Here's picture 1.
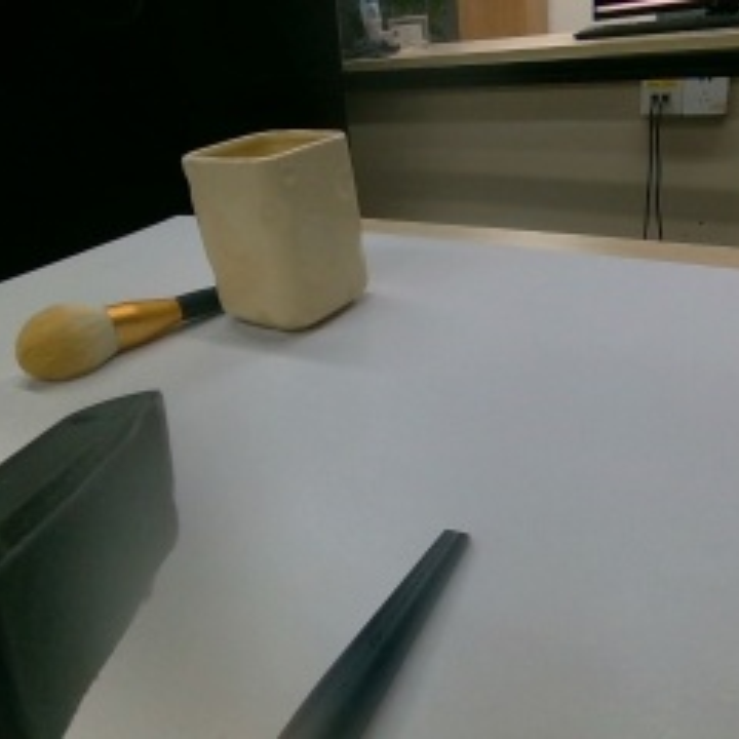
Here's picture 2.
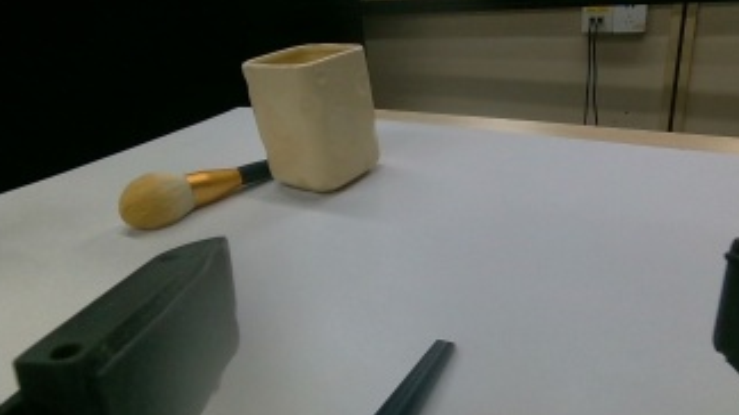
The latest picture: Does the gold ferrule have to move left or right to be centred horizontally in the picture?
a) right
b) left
a) right
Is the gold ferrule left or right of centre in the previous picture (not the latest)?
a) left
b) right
a) left
